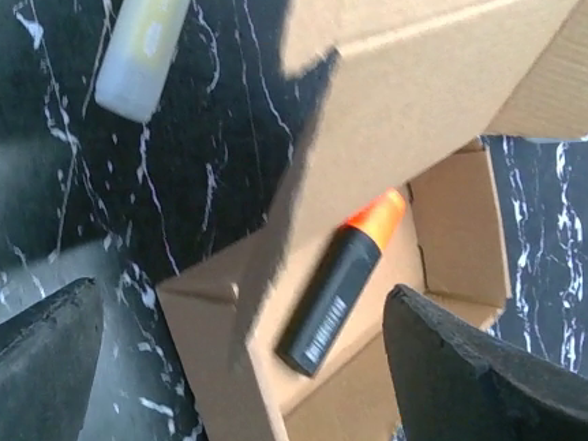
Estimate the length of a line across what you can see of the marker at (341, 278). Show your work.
Actual size: about 2.6 cm
Opposite edges: (318, 266), (364, 290)
Size in the image = sqrt((364 - 318)^2 + (290 - 266)^2) = 52 px
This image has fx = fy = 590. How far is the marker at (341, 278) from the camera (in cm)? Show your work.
Depth = focal length * actual size / size in the image = 590 * 2.6 / 52 = 29.5 cm
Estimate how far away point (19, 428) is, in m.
0.09
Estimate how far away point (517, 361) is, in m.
0.09
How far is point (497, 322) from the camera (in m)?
0.43
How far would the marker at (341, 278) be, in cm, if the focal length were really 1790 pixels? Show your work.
Depth = focal length * actual size / size in the image = 1790 * 2.6 / 52 = 89.5 cm
